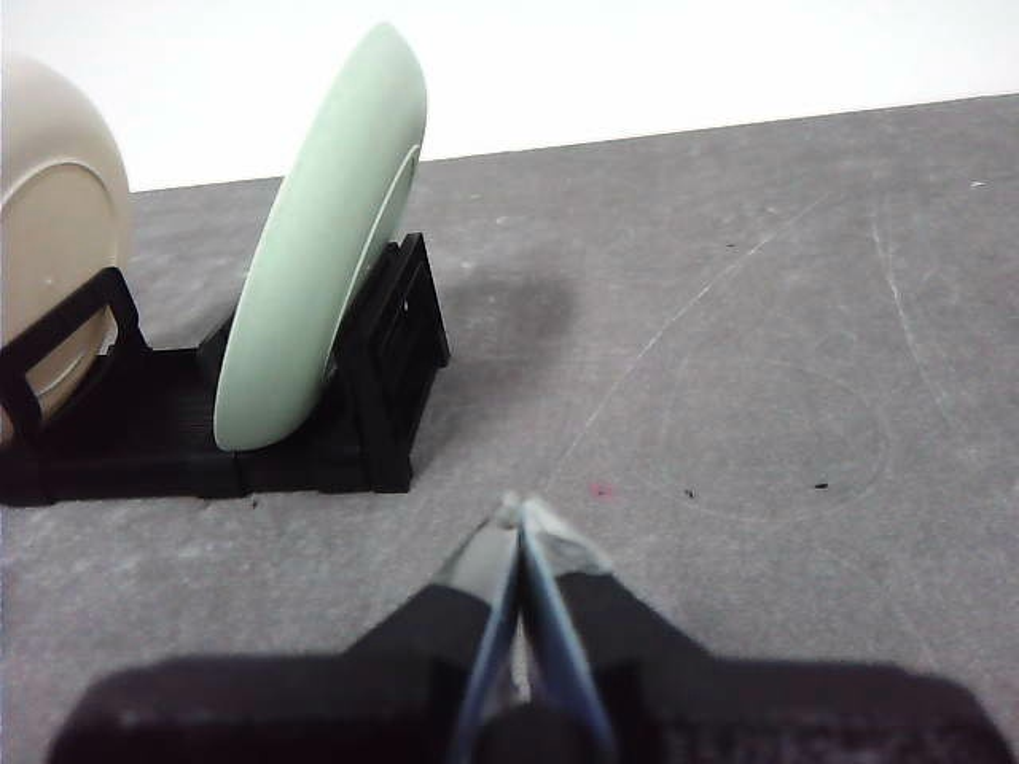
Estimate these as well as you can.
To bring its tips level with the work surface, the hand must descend 0.12 meters.
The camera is 0.21 meters above the work surface.
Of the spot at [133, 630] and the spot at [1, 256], the spot at [1, 256] is higher.
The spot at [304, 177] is 0.15 meters above the work surface.
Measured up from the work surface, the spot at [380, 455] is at 0.02 meters.
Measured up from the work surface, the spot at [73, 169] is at 0.14 meters.
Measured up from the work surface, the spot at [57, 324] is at 0.07 meters.
